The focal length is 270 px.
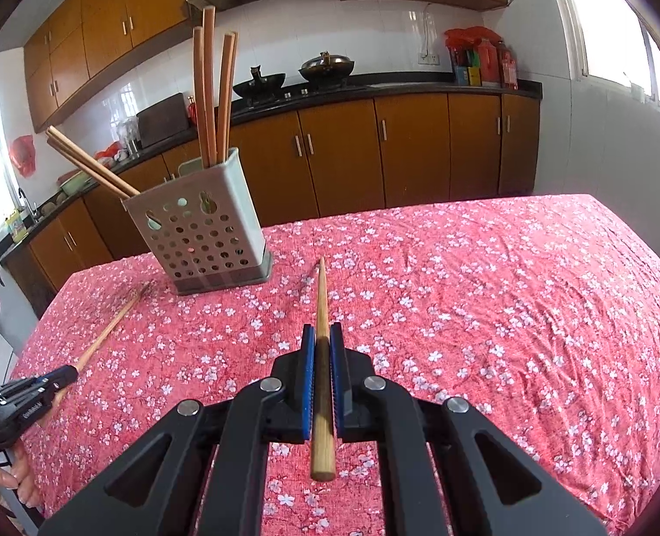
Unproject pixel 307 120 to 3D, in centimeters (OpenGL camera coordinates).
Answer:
(-10.5, 70.2, -114.1)

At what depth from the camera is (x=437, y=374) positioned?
0.18 m

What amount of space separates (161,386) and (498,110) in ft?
5.80

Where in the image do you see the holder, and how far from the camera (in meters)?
(202,238), 0.255 meters

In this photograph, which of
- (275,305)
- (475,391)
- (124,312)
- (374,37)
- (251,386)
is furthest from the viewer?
(374,37)

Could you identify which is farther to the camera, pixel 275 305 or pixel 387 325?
pixel 275 305

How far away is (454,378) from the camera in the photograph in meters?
0.17

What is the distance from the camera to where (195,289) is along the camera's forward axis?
298mm

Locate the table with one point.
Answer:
(496, 307)

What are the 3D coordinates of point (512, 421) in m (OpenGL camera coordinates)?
(0.128, -0.107, -0.132)

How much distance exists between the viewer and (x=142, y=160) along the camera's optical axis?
112.0 cm

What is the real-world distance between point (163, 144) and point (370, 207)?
4.000 feet

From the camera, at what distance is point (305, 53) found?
1320 millimetres

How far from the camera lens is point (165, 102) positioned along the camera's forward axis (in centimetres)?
132.8

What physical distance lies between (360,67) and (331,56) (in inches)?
16.52

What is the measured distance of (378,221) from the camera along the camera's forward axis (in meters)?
0.36

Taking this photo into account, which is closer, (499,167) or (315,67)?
(315,67)

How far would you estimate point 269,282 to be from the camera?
0.972ft

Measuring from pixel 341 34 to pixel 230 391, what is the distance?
1.94 m
